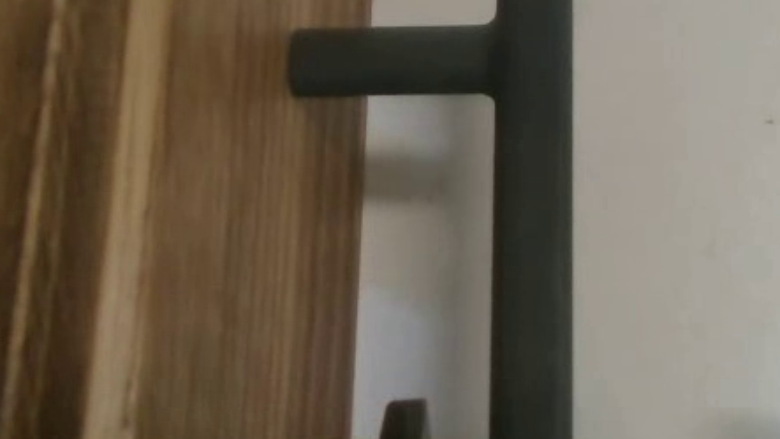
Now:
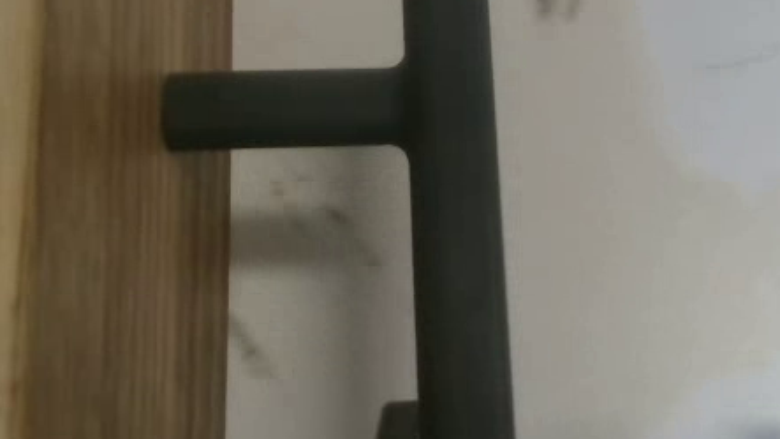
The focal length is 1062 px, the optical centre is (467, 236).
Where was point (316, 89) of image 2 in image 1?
moved
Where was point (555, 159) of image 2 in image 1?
out of view
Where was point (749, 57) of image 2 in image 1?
out of view
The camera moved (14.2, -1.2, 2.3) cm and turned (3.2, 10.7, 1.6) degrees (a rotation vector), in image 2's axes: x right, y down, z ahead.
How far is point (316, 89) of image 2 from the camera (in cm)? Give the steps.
Match in image 1: it moved, so can't triangulate
Depth ~ 16.6 cm
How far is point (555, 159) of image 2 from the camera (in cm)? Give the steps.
Match in image 1: out of view, so can't triangulate
Depth ~ 25.1 cm
